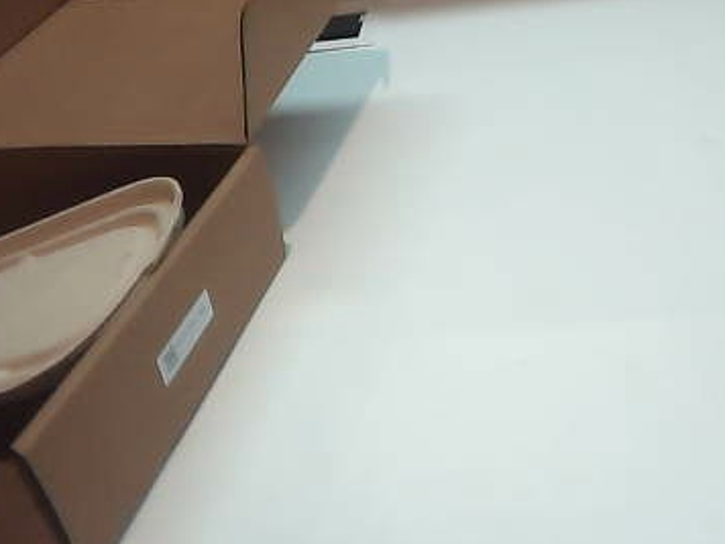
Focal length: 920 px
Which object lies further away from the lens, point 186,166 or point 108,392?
The farther one is point 186,166.

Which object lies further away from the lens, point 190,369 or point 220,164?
The farther one is point 220,164.

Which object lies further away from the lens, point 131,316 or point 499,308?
The farther one is point 499,308.

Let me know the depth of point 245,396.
Close to 37.0 centimetres.

